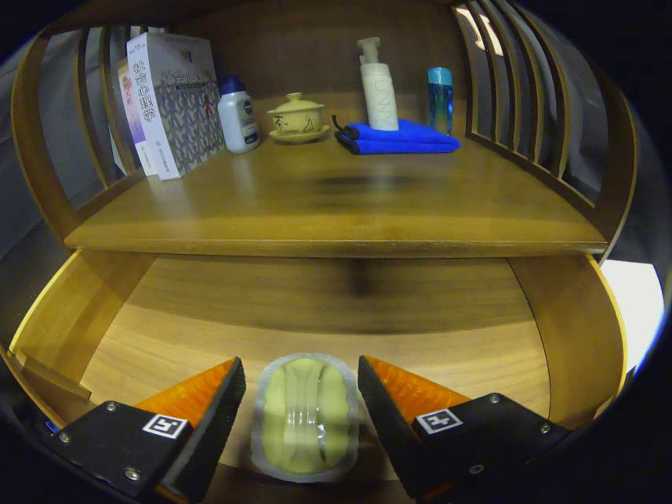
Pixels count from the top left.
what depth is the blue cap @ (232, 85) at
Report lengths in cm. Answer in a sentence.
The photo places the blue cap @ (232, 85) at a depth of 24cm.
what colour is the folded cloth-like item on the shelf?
It's bright blue with dark edging.
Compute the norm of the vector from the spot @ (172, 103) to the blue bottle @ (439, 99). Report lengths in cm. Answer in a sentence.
The Euclidean distance from the spot @ (172, 103) to the blue bottle @ (439, 99) measures 35cm.
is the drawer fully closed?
No, it's pulled open.
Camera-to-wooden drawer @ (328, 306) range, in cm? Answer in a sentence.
In this image, the depth of the wooden drawer @ (328, 306) is roughly 24cm.
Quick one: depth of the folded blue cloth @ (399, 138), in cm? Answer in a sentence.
Looking through the camera, the folded blue cloth @ (399, 138) is about 27cm away.
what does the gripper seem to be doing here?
It seems to be picking up or placing a pale green item in clear packaging at the open drawer.
